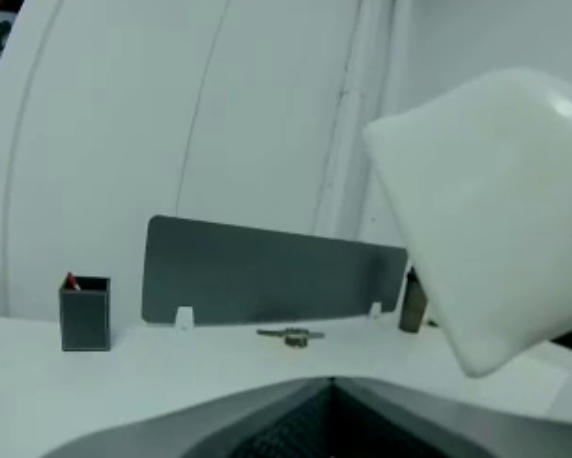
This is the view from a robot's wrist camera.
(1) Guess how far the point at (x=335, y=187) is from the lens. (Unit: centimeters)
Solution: The point at (x=335, y=187) sits about 95 centimeters away.
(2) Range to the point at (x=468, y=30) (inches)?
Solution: Estimated at 37 inches.
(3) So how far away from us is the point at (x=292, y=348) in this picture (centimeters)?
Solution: Estimated at 60 centimeters.
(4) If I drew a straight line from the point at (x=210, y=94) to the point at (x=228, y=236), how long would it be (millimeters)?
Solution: 452 millimeters
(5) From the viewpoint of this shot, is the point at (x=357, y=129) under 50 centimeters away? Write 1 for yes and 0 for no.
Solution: 0
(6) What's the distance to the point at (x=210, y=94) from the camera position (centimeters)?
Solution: About 78 centimeters.
